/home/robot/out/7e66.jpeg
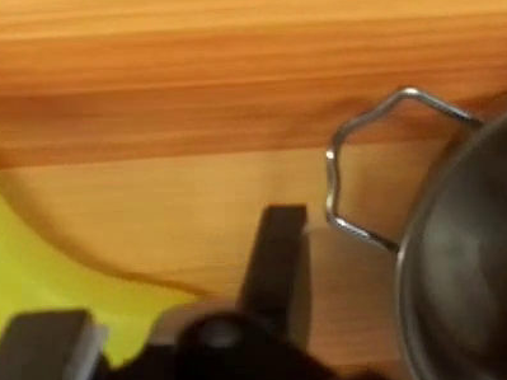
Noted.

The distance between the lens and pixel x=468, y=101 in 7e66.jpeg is 227mm.
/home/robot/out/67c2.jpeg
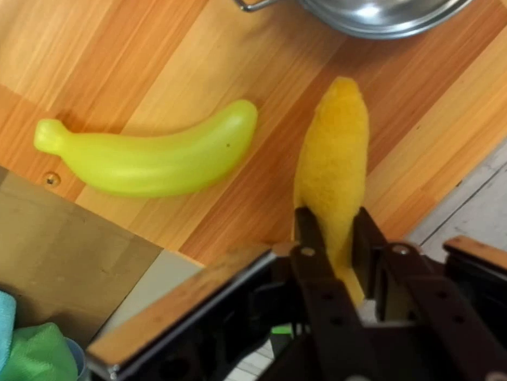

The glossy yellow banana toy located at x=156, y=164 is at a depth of 179mm.
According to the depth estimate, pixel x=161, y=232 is 226mm from the camera.
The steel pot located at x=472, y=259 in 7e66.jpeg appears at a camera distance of 230mm.
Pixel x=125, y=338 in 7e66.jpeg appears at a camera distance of 225mm.
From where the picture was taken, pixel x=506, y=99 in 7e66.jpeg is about 213mm away.
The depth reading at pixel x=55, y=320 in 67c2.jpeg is 367mm.
